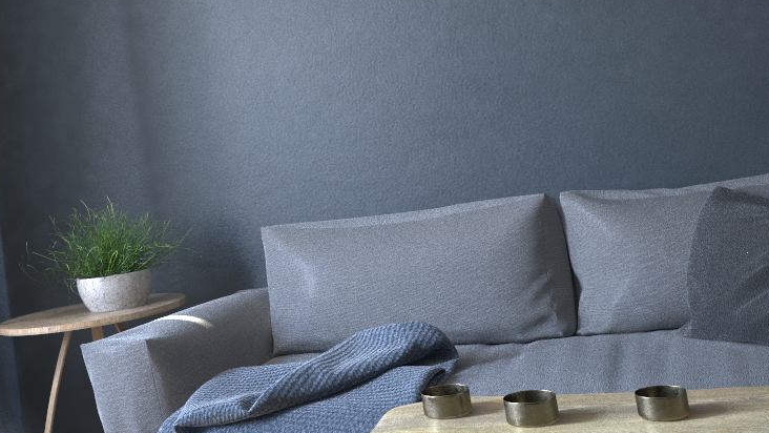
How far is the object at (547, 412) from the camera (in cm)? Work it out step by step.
Edge pixels: (422, 405), (688, 405)
Actual span ≈ 36.6 cm
Span in pixels = 688 - 422 = 266 px
Focal length ≈ 930 px
Distance from the camera = focal length * actual span / span in pixels = 930 * 36.6 / 266 = 128.0 cm
